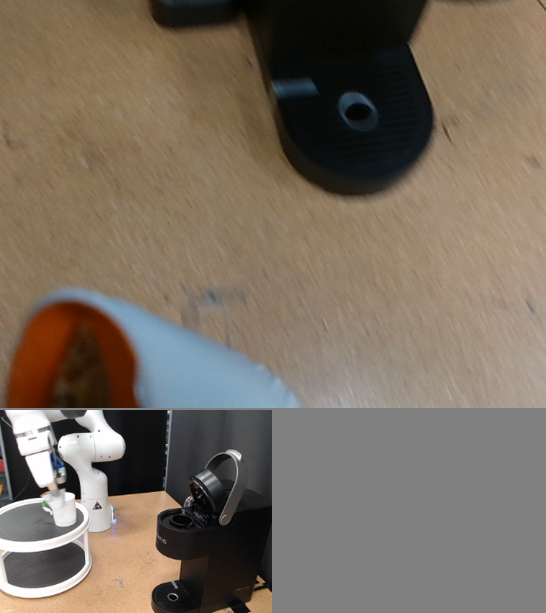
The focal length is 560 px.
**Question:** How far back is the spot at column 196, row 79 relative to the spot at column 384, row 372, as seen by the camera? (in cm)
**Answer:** Around 8.3 cm.

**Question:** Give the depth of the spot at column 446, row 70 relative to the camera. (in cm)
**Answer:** Around 48.2 cm.

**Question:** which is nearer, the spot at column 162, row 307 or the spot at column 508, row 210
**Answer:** The spot at column 162, row 307.

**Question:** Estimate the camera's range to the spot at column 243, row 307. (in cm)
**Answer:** Around 37.7 cm.

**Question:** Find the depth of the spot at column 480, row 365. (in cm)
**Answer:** Around 37.6 cm.

